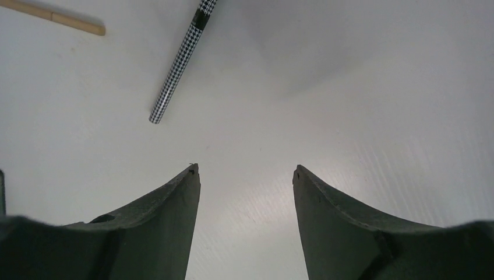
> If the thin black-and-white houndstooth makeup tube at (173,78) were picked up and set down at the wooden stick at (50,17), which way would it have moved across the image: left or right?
left
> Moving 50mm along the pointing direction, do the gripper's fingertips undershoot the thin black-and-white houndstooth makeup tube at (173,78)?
Yep.
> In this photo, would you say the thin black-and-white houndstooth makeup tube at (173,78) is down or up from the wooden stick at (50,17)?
down
